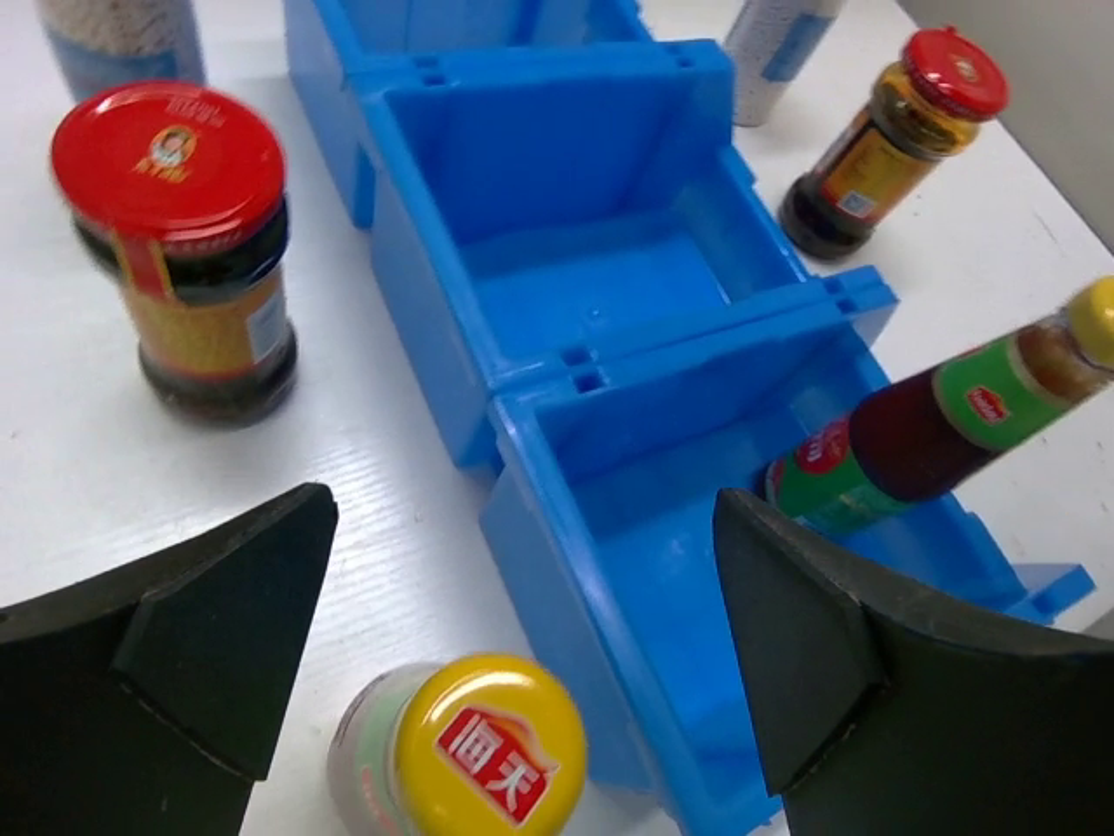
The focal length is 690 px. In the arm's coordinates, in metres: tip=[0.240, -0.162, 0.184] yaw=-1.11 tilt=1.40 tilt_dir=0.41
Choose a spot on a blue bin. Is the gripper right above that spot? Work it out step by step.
Blue bin: at (575, 222)
Spot straight below the gripper: (414, 647)
Error right in the image ≈ 0.071 m
Error up in the image ≈ 0.254 m
Image right, in the arm's axes = (cos(yaw), sin(yaw)) = (cos(-1.11), sin(-1.11)) = (0.445, -0.896)
Image up, in the arm's axes = (-sin(yaw), cos(yaw)) = (0.896, 0.445)
Move = error right × image right + error up × image up = 0.071 × (0.445, -0.896) + 0.254 × (0.896, 0.445) = (0.259, 0.049) m
New position = tip + move = (0.240, -0.162) + (0.259, 0.049) = (0.499, -0.113) m
Length of the move = √(0.259² + 0.049²) = 0.264 m
Lined up (within 0.02 m)? 0.264 ≥ 0.02, so no
